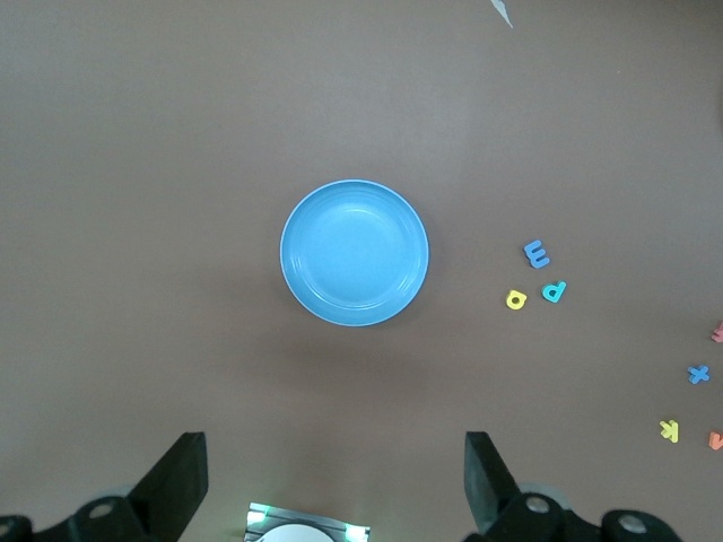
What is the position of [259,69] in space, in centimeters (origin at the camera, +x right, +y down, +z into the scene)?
(-13.7, -26.7, 56.3)

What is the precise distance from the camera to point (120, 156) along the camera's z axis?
58.8cm

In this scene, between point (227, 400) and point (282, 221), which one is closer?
point (282, 221)

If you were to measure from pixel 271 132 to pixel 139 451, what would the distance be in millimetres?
525

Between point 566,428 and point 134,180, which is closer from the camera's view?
point 134,180

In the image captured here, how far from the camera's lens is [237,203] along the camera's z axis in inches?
23.49

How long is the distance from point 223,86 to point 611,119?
50.8cm

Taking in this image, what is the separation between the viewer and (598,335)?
62.3 centimetres

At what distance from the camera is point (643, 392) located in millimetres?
638

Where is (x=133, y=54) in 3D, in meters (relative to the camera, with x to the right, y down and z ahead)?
(-0.300, -0.287, 0.562)

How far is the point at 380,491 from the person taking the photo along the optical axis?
67.7 cm

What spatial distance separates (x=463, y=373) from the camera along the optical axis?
25.10 inches

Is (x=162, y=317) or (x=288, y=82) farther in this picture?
(x=162, y=317)

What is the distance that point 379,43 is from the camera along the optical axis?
0.553m

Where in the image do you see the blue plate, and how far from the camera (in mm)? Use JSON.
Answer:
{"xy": [355, 253], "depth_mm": 600}

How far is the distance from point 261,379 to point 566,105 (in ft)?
1.851

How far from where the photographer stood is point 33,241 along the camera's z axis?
0.613 m

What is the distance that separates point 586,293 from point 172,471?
0.611 meters
